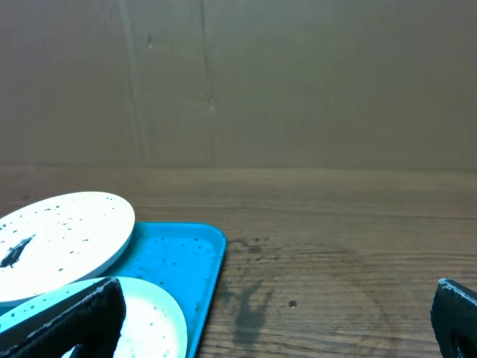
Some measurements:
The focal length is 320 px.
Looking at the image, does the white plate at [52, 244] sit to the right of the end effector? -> No.
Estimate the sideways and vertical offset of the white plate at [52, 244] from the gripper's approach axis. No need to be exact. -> 28 centimetres left / 17 centimetres down.
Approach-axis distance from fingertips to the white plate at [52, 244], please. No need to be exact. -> 25 centimetres.
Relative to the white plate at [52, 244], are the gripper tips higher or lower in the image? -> Lower.
